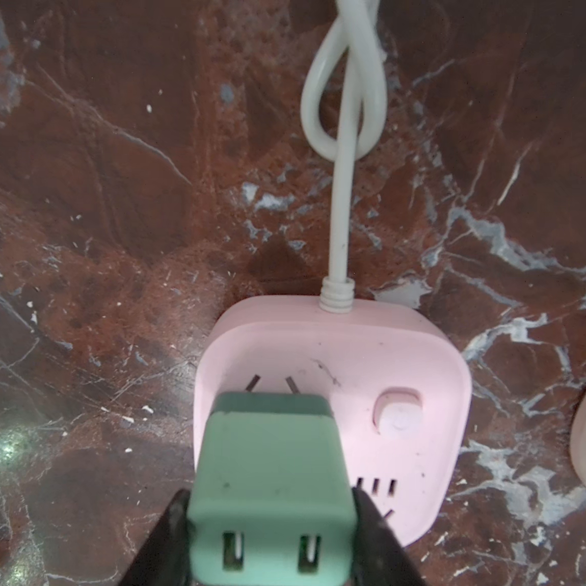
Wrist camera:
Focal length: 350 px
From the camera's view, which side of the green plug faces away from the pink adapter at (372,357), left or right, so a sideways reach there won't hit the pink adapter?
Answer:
left
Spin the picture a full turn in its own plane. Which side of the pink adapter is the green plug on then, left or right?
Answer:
left
